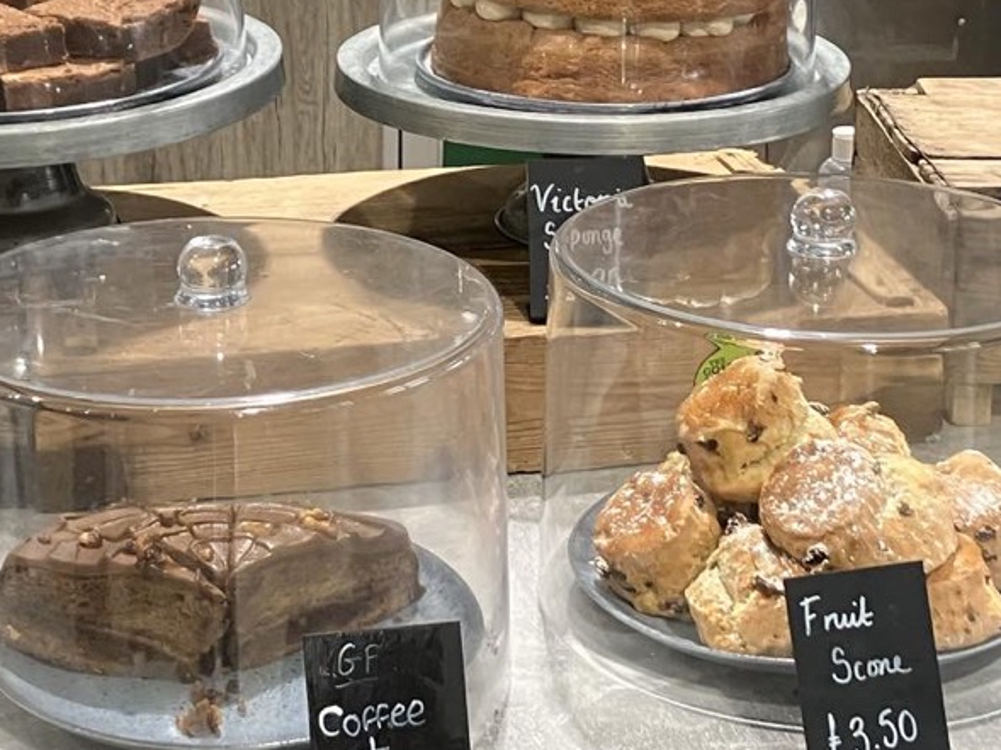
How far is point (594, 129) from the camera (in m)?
1.64
